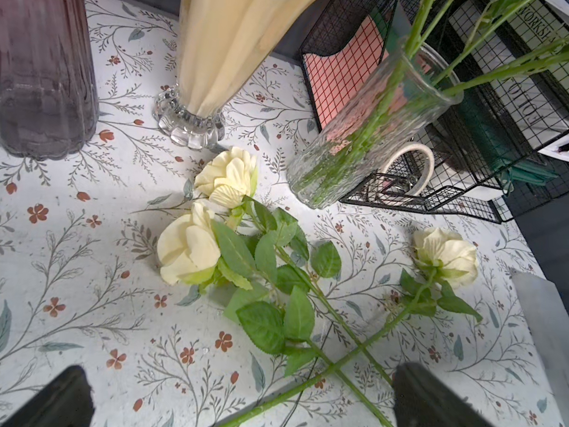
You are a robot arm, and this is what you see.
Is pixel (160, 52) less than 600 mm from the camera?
yes
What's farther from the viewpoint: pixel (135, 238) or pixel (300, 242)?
pixel (300, 242)
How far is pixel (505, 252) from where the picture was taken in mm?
631 mm
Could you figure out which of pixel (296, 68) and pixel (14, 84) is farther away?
pixel (296, 68)
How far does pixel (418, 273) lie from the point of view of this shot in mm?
481 mm
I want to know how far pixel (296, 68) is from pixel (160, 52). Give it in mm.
248 mm
